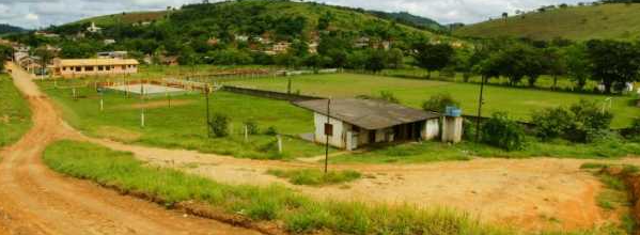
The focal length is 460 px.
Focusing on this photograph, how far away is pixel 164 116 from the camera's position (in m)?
32.6

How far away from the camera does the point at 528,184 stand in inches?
614

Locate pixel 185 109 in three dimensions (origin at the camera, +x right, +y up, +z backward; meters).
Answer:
(-10.75, 0.64, -36.13)

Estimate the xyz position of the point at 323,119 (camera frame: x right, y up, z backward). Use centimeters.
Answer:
(14, -7, -2411)

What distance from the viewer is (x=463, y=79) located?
68.4 metres

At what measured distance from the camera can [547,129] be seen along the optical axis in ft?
88.6

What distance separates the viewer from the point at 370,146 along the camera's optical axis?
77.0ft

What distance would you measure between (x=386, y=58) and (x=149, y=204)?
71.4 meters

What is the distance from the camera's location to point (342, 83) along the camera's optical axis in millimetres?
60215

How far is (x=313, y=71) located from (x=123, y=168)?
64500 mm

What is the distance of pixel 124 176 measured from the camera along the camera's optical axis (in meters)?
11.7

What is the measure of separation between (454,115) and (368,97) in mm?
7381

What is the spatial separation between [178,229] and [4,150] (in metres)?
14.8

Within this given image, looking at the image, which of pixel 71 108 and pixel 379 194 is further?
pixel 71 108

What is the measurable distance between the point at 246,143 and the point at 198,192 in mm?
12956

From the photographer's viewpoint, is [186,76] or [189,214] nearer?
[189,214]

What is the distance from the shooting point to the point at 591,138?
26126 mm

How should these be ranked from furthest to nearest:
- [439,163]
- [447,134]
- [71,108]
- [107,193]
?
1. [71,108]
2. [447,134]
3. [439,163]
4. [107,193]

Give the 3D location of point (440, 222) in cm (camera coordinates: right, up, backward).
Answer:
(201, -176, -798)

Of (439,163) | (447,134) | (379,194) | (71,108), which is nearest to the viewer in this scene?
(379,194)

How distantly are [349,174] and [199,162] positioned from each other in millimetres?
5830

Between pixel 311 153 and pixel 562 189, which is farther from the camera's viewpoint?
pixel 311 153

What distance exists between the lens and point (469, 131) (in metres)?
26.6
